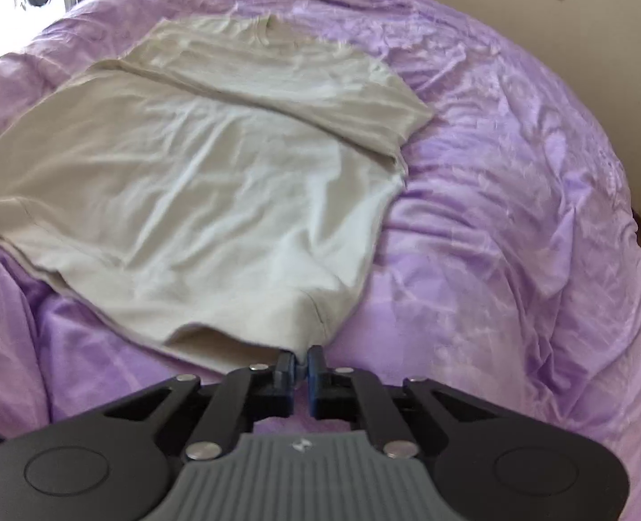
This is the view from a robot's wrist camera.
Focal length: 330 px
the spot at pixel <487, 120> / the spot at pixel <173, 399> distance (centimetres)	64
camera proximity the spot at pixel <538, 210> vs the spot at pixel <487, 120>	spot at pixel <538, 210>
estimated depth of the spot at pixel <339, 221> (centimetres)	31
estimated 3D distance, the spot at pixel <538, 210> to the spot at pixel <502, 380> (centimetres)	31
camera-to-spot at pixel <502, 380> distance (centimetres)	22
the spot at pixel <173, 399> distance from viewpoint (centimetres)	7
